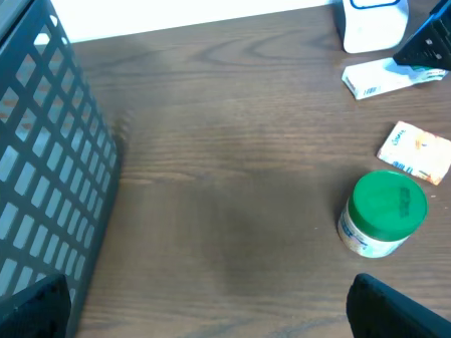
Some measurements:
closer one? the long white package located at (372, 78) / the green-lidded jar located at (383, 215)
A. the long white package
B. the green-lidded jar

B

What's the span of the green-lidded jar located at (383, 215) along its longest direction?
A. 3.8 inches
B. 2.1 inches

A

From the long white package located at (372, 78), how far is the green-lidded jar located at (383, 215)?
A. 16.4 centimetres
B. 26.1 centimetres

B

